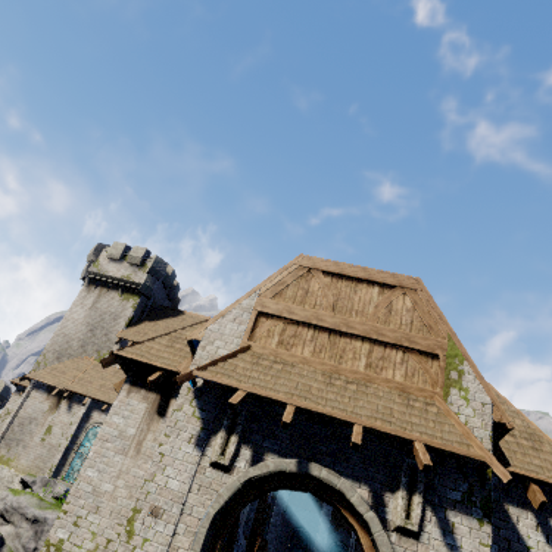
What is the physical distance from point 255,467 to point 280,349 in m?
2.70

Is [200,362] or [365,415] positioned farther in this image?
[200,362]

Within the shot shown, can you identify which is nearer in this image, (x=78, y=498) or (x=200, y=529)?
(x=200, y=529)

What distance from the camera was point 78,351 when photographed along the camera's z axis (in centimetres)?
3780

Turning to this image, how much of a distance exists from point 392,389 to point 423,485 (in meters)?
1.90

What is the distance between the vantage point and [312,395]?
32.9 feet

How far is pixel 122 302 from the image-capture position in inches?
1594

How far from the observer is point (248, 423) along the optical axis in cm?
1026

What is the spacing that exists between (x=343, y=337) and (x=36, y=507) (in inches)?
502

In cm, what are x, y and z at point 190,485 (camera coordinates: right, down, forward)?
(-175, 418, 952)

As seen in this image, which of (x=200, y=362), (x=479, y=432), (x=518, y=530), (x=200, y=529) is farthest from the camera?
(x=518, y=530)

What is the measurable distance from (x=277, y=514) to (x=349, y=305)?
2486 centimetres

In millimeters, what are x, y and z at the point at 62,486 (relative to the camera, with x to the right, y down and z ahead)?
(-11054, 10879, 23785)

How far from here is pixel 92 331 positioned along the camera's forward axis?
38836 mm

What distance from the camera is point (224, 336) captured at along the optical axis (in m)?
11.4

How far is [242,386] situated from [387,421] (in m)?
2.92

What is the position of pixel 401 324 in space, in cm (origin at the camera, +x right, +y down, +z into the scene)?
(289, 115, 1168)

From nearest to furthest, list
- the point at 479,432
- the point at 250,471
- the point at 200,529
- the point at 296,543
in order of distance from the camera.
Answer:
1. the point at 200,529
2. the point at 250,471
3. the point at 479,432
4. the point at 296,543

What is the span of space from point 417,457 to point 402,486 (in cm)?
82

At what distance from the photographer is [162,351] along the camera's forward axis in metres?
14.4

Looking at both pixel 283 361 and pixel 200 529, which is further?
pixel 283 361

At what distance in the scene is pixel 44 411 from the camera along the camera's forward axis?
31.8 metres

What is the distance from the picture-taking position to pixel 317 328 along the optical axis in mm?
11622
